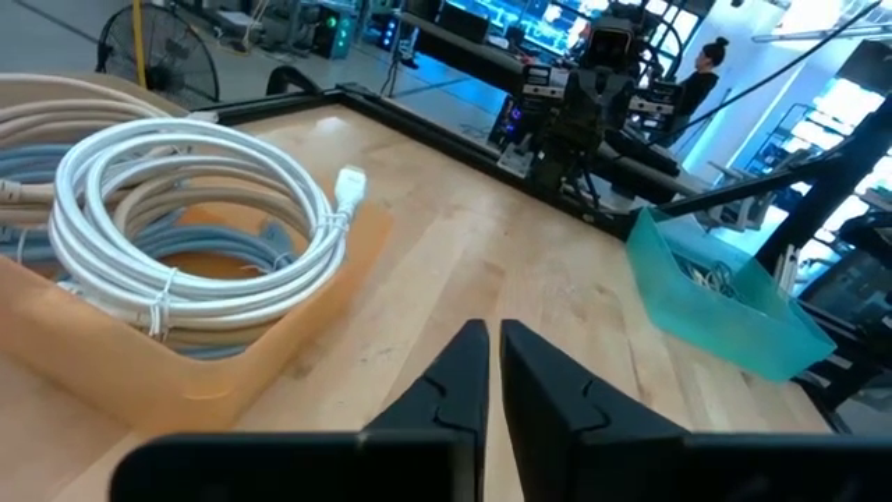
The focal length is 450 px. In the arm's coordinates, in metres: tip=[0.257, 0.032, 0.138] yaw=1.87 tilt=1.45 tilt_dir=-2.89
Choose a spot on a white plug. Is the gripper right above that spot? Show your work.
White plug: at (350, 183)
Going straight down, the gripper lands: below the image
Offset right in the image ≈ -0.061 m
Offset up in the image ≈ 0.190 m
Image right, in the arm's axes = (cos(yaw), sin(yaw)) = (cos(1.87), sin(1.87)) = (-0.295, 0.956)
Image up, in the arm's axes = (-sin(yaw), cos(yaw)) = (-0.956, -0.295)
Move = offset right · image right + offset up · image up = -0.061 · (-0.295, 0.956) + 0.190 · (-0.956, -0.295) = (-0.164, -0.114) m
Goal = tip + move = (0.257, 0.032) + (-0.164, -0.114) = (0.093, -0.082) m
Distance to move = √((-0.164)² + (-0.114)²) = 0.200 m
Lined up (within 0.02 m)? 0.200 ≥ 0.02, so no
